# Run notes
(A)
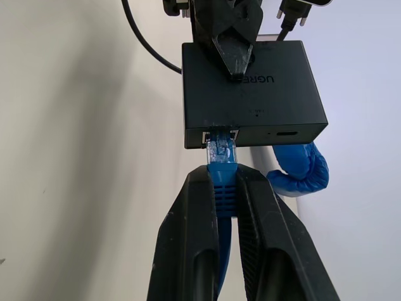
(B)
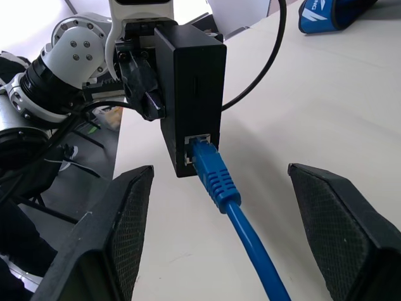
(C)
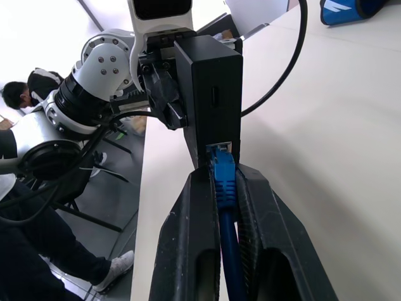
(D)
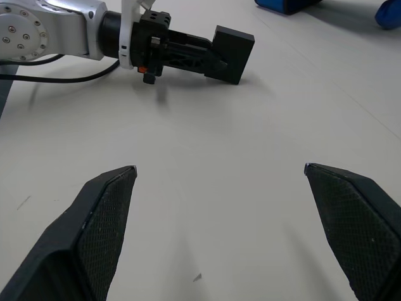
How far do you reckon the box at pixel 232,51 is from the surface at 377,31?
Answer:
30.3 centimetres.
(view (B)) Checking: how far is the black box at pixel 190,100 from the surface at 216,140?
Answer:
2.9 centimetres.
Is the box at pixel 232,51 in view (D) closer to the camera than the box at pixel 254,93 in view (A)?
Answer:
No.
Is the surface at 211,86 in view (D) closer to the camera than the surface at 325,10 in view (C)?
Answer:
Yes.
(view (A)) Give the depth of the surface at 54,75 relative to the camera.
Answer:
20.8 centimetres.
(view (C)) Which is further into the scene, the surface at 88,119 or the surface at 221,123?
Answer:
The surface at 88,119.
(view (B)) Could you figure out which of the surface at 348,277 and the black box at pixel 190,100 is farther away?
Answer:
The black box at pixel 190,100.
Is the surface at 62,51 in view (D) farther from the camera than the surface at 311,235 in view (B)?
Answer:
Yes.
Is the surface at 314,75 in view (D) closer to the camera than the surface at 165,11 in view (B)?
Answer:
No.
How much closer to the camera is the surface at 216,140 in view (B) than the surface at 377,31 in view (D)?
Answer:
27.4 centimetres.
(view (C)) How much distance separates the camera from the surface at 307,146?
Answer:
26.8 centimetres.
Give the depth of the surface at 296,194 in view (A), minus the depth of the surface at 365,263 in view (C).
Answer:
35.5 centimetres.
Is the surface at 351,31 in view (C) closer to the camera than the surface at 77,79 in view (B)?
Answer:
No.
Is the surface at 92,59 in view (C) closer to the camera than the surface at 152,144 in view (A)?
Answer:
Yes.
